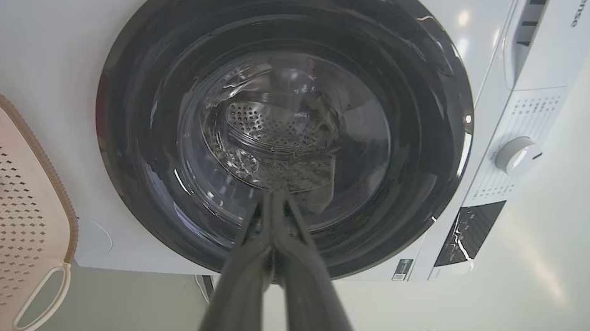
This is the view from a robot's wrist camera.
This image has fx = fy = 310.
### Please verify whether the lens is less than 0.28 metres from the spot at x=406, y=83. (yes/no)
no

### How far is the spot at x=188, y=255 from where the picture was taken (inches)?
19.9

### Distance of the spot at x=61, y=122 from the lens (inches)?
16.4

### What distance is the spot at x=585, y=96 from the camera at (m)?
0.390

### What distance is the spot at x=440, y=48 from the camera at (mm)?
314

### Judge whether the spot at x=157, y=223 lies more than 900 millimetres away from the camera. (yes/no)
no

